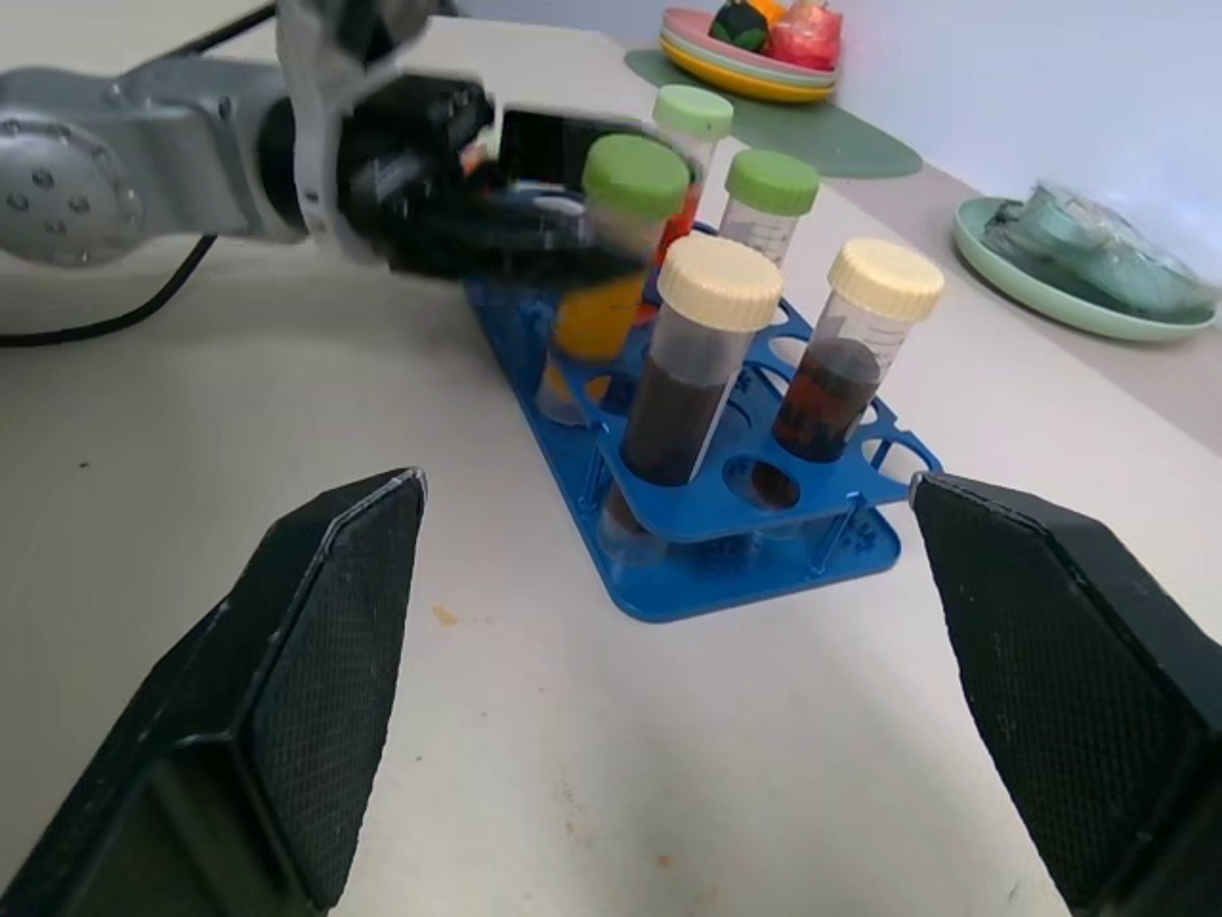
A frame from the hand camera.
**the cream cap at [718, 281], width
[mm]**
It measures about 33 mm.

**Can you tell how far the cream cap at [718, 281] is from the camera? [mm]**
Estimated at 206 mm.

